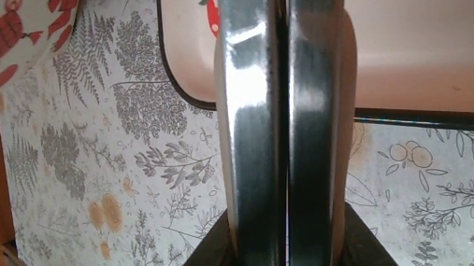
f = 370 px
to reach the printed strawberry near (208, 0) do the jaws go right? (yes/no)
no
vertical distance from gripper axis to the printed strawberry near (208, 0) (tool frame)?
up 25 mm
How much does the wrist need to advance for the fingertips to be even with the printed strawberry near (208, 0)?
about 158 mm
